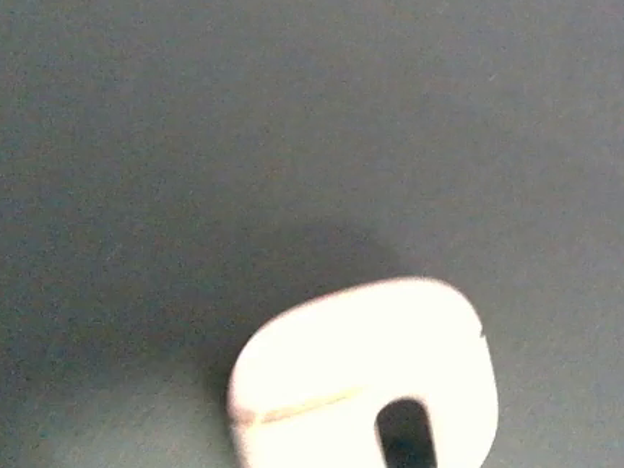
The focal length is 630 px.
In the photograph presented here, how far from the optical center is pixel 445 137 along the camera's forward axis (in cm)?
14.8

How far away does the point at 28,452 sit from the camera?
0.109 meters

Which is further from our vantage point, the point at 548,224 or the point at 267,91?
the point at 548,224

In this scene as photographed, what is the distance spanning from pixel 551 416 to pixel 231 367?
85mm

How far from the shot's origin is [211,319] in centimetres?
12.2

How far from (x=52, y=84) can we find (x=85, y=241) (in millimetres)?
28

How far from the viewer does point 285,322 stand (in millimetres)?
114

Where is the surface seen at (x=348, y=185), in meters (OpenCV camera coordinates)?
(0.008, -0.010, 0.137)

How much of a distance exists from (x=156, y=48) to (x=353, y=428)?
7.9 centimetres

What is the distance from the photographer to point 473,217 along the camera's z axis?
0.149 meters

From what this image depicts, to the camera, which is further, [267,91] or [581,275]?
[581,275]

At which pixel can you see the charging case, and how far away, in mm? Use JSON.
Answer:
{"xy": [363, 406], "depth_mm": 110}

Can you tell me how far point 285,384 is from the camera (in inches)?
4.25

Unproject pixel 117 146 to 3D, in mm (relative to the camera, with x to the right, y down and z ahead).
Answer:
(-34, -16, 119)

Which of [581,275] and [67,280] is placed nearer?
[67,280]

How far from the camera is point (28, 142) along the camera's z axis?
0.114 meters

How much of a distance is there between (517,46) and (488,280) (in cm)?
6.2

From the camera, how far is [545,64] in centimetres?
16.4
